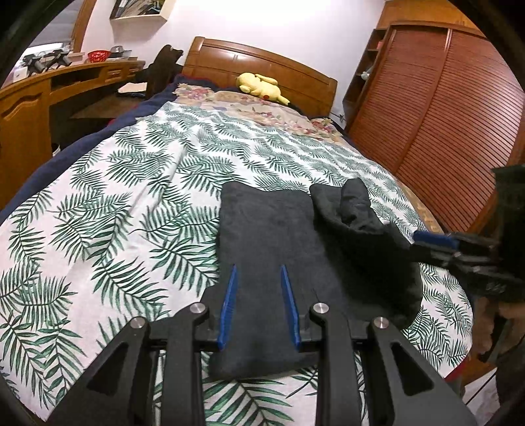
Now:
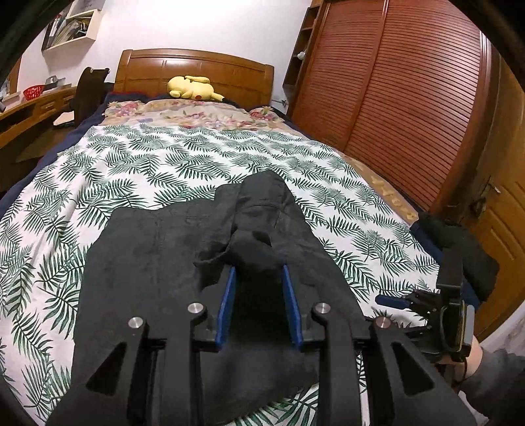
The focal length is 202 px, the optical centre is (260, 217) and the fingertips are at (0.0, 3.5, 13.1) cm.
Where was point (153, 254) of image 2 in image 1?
[281, 224]
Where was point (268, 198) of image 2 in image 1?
[365, 199]
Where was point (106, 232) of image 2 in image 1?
[229, 199]
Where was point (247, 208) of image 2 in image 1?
[356, 204]
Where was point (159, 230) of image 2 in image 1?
[279, 207]
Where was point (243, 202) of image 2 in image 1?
[348, 199]
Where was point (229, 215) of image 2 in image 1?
[335, 208]
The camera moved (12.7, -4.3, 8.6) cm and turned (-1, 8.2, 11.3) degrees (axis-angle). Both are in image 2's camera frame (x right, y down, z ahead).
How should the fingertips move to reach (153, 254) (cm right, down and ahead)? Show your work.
Same point in image 1: (281, 224)
Lens distortion: too large to triangulate
Depth: about 23.6 cm
Right of the camera: about -14.2 cm
Down from the camera: about 4.8 cm
Offset = (right, down, depth) - fingertips = (-14.2, 4.8, 23.6) - (0.0, 3.5, 13.1) = (-14.2, 1.3, 10.5) cm
Between the fingers? no
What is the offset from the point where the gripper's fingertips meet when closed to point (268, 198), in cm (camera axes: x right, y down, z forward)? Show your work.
Same point in image 1: (365, 199)
Lens distortion: too large to triangulate
Depth: about 28.6 cm
Right of the camera: about 1.0 cm
Down from the camera: about -2.8 cm
Offset = (right, down, depth) - fingertips = (1.0, -2.8, 28.6) - (0.0, 3.5, 13.1) = (1.0, -6.3, 15.5) cm
Between the fingers? no
